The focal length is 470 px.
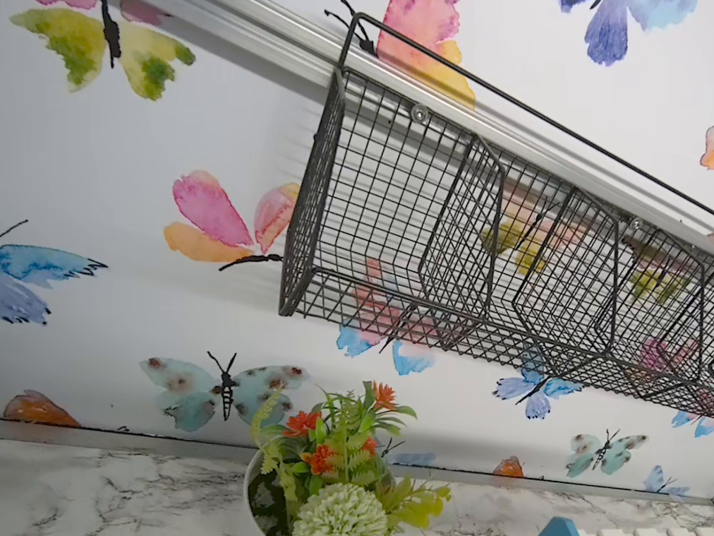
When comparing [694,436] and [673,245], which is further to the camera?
[694,436]

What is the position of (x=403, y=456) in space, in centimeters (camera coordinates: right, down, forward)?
(6.3, 23.6, 61.6)

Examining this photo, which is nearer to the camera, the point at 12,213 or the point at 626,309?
the point at 12,213

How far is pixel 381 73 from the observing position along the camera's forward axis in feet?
1.22

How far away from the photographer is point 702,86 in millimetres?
409

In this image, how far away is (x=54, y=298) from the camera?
0.48 m

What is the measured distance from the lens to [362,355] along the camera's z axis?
0.53 metres

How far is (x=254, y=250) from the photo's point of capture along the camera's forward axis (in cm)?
46.9

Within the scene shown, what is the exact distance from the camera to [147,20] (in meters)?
0.39

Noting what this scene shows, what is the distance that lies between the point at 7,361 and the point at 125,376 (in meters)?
0.09

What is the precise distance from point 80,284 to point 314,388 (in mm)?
221

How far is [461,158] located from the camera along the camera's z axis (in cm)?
41.2

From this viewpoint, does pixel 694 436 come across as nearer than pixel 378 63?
No

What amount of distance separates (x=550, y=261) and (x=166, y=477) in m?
0.43

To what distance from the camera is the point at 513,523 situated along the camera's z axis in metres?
0.57

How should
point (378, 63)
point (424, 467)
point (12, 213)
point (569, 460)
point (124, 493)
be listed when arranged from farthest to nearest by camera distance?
point (569, 460) → point (424, 467) → point (124, 493) → point (12, 213) → point (378, 63)

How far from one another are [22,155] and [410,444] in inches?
17.71

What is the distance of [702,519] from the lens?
687mm

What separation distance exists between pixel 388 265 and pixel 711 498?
834mm

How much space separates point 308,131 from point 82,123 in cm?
15.2

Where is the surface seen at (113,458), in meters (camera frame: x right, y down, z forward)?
(-0.221, 0.173, 0.507)

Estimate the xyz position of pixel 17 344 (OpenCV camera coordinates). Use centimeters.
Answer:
(-28.3, 6.8, 50.1)

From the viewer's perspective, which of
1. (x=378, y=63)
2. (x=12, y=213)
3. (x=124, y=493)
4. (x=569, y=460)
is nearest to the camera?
(x=378, y=63)
